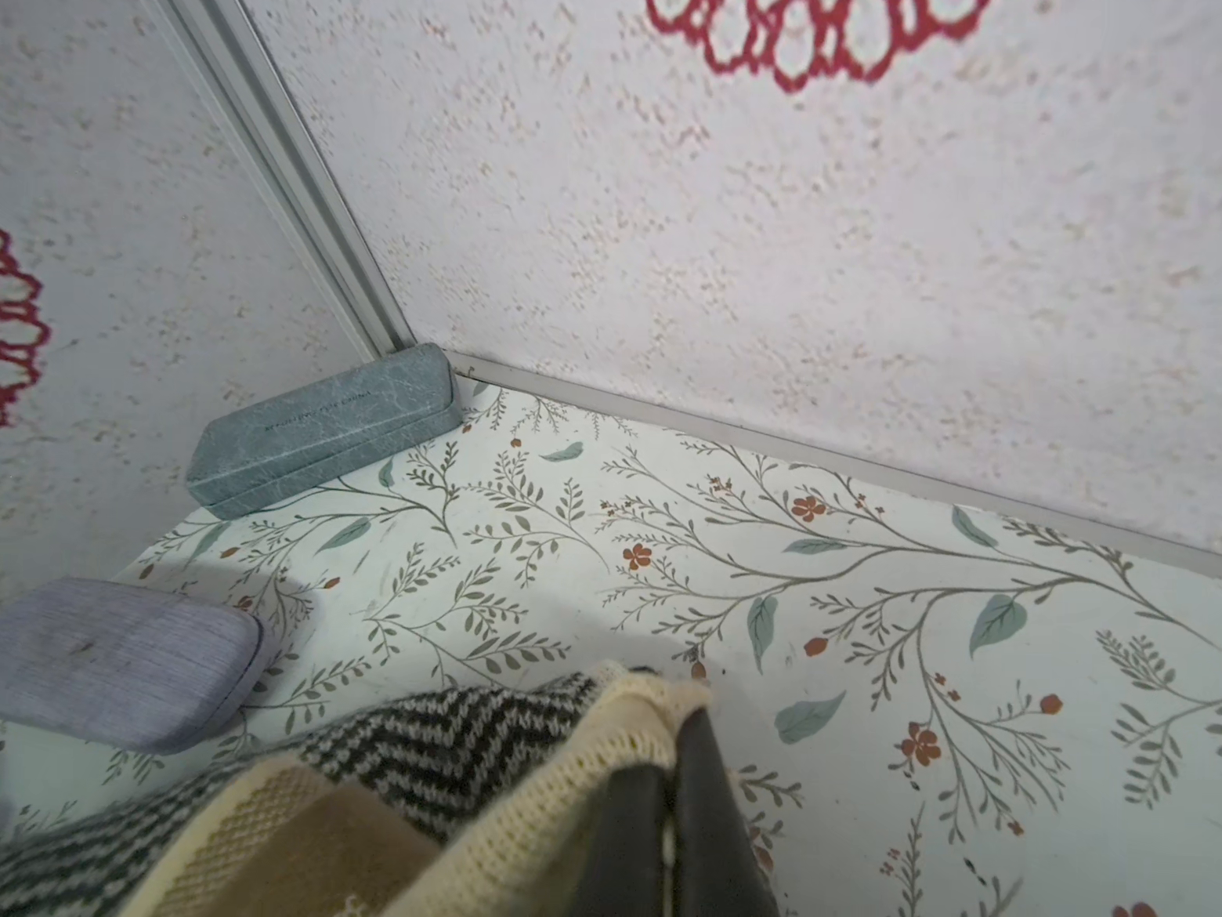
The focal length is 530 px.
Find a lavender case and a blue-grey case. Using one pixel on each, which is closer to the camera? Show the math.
Lavender case: at (103, 660), depth ~ 23.6 cm
Blue-grey case: at (320, 429), depth ~ 34.5 cm
Depths: 23.6 < 34.5
Answer: lavender case
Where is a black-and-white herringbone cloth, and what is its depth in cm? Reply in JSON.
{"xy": [427, 749], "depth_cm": 18.7}
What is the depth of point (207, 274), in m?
0.376
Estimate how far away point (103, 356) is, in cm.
34.1
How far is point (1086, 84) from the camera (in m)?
0.181
